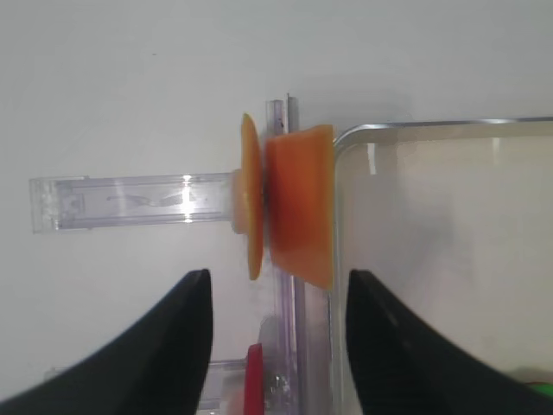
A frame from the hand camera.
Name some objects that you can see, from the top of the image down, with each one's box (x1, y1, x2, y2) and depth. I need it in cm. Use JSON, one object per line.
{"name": "orange disc", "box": [240, 114, 264, 280], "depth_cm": 20.6}
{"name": "metal tray", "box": [329, 118, 553, 414], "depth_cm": 30.4}
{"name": "orange disc", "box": [265, 125, 334, 290], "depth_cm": 23.4}
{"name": "clear plastic tube", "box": [30, 173, 232, 233], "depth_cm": 30.1}
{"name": "red disc", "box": [244, 343, 264, 415], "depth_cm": 24.2}

